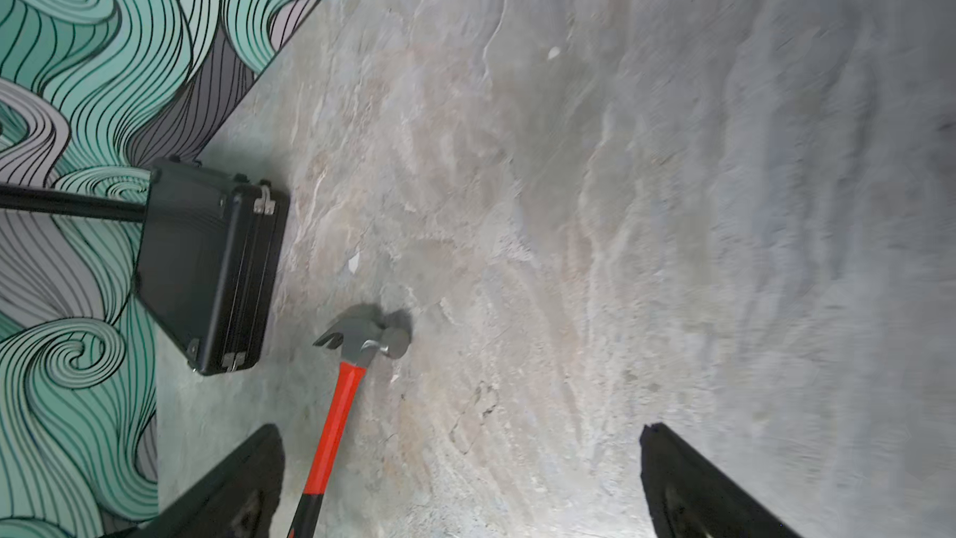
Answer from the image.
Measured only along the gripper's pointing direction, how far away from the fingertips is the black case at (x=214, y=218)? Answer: 12.3 inches
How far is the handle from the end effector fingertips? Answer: 11.1 inches
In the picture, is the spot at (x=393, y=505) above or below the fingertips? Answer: below
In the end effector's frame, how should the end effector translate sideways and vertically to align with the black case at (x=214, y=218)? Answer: 11.0 inches left, 2.8 inches down
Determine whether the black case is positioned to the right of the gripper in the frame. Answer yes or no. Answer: no
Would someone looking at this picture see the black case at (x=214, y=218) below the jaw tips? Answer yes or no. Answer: no
